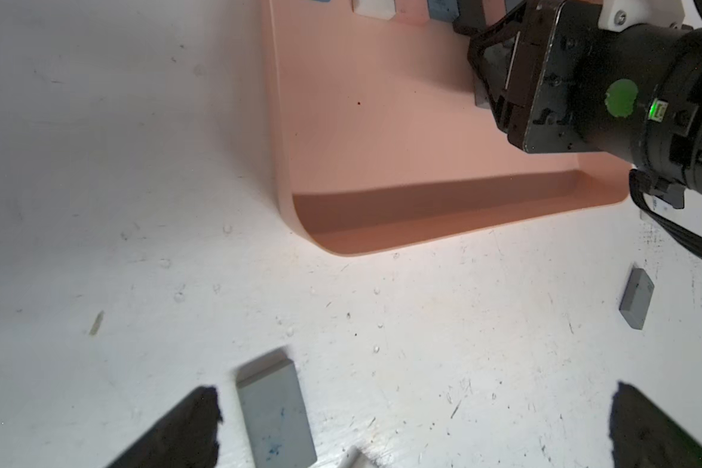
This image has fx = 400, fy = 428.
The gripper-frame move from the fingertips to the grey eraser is 6.0 cm left, 8.4 cm down and 5.0 cm forward.
